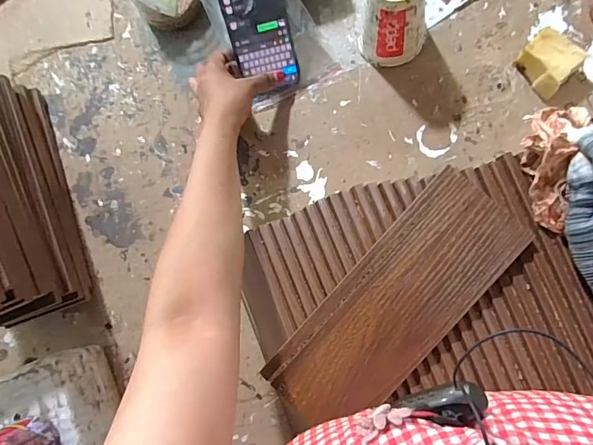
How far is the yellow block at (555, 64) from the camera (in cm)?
51.8
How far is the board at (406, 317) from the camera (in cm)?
42.7
